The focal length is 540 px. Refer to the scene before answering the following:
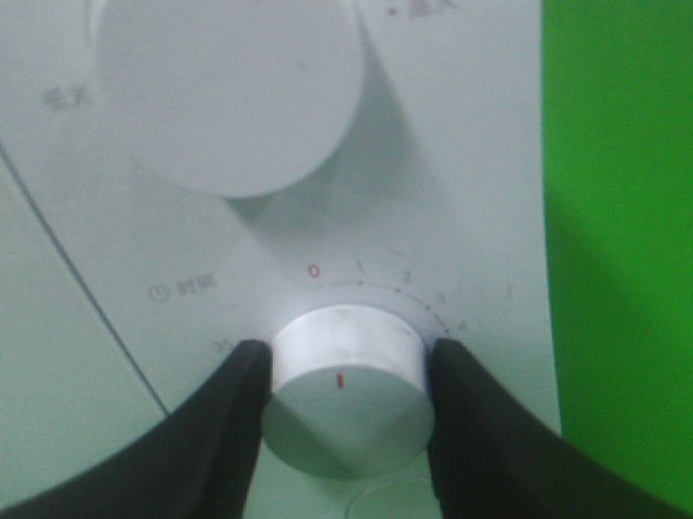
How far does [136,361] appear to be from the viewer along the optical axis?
0.117 m

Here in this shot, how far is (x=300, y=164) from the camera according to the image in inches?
3.14

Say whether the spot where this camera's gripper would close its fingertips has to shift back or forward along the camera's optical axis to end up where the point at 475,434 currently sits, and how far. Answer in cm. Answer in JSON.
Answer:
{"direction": "back", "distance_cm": 3.0}

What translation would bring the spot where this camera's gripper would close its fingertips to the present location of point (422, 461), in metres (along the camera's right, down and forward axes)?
(0.019, 0.026, 0.020)

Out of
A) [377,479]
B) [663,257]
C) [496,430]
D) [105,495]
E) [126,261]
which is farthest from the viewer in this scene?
[663,257]

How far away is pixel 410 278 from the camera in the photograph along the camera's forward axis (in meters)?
0.110

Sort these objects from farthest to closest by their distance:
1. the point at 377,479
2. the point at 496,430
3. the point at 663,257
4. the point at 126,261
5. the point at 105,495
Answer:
the point at 663,257
the point at 377,479
the point at 126,261
the point at 496,430
the point at 105,495

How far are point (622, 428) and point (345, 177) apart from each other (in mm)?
157

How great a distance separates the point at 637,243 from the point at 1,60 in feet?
0.870

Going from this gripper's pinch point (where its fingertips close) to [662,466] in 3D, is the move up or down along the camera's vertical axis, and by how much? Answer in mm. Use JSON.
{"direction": "down", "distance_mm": 43}

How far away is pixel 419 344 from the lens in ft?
0.375

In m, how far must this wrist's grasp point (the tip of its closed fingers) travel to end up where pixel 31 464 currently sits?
0.080

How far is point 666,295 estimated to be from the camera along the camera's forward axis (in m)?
0.233

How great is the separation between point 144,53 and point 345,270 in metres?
0.055

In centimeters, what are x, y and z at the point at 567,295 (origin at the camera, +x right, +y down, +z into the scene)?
(10.1, 2.6, 24.9)

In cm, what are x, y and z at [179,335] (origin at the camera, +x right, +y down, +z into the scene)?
(-3.5, 2.0, 11.4)

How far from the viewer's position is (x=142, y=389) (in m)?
0.121

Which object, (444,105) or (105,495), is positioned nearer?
(105,495)

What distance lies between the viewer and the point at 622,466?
184 mm

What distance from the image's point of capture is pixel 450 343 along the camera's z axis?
11.7 centimetres

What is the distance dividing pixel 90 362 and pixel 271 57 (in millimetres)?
81

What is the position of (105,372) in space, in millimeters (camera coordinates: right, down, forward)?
(-52, 29, 118)

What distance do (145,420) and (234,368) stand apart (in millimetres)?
42

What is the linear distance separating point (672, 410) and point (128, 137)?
0.199 meters

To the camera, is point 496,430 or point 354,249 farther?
point 354,249

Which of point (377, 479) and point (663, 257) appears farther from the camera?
point (663, 257)

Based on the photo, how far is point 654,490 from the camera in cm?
17.6
